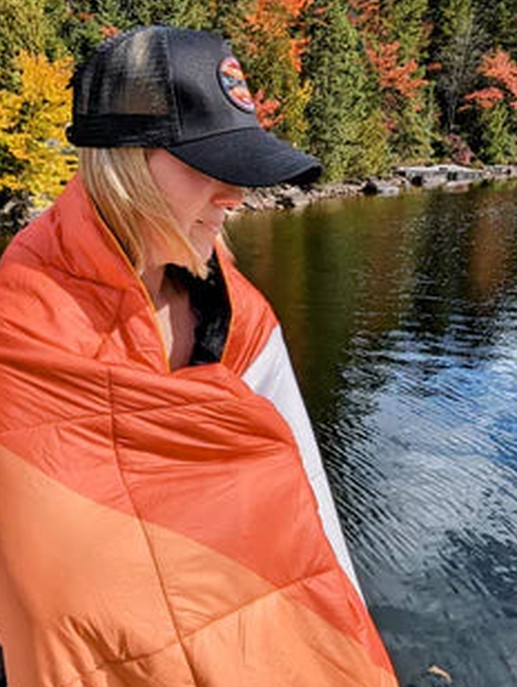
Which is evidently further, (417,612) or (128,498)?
(417,612)

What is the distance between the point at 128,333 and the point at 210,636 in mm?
456

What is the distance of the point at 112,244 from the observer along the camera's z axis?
106cm

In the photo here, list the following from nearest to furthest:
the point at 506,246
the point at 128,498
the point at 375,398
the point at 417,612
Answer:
the point at 128,498, the point at 417,612, the point at 375,398, the point at 506,246

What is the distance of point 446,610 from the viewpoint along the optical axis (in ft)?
15.9

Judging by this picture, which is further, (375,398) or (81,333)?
(375,398)

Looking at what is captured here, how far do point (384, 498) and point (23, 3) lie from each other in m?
17.0

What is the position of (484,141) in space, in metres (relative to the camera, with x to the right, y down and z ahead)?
(14.16, -13.17, 45.36)

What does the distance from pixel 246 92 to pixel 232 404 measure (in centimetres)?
53

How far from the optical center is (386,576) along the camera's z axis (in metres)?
5.14

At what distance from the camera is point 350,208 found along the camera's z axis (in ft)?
85.6

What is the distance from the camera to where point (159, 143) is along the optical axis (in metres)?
1.04

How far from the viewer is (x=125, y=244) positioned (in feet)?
3.64

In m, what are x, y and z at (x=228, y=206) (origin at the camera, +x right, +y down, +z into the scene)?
(-0.06, -0.25, 1.19)

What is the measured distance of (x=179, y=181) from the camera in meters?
1.11

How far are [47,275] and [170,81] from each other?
365mm

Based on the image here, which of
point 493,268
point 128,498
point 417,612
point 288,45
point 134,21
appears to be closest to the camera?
point 128,498

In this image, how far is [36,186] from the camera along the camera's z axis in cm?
1793

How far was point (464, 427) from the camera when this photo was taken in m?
7.55

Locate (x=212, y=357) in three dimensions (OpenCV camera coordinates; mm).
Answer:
(-98, 24, 1325)

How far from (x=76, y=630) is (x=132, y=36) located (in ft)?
3.02

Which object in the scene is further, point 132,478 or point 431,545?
point 431,545

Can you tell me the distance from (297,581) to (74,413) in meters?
0.41
